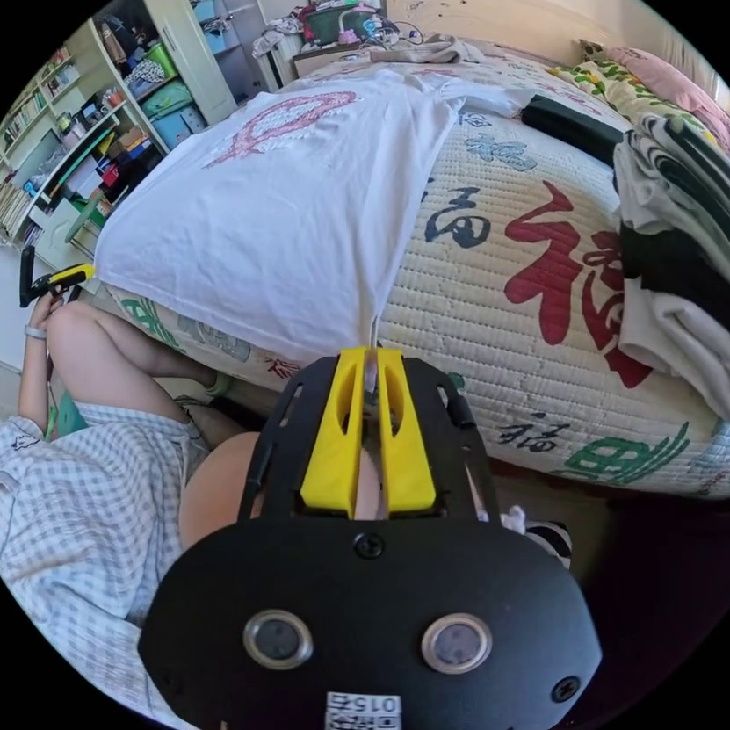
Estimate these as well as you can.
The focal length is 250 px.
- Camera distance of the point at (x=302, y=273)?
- Around 21 centimetres.
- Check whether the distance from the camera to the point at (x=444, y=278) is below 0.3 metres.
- Yes.
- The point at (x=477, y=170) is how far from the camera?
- Around 21 centimetres.
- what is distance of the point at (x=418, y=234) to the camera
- Around 19 centimetres.
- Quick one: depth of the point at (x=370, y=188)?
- Around 22 centimetres.
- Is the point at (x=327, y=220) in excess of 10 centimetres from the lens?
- Yes.
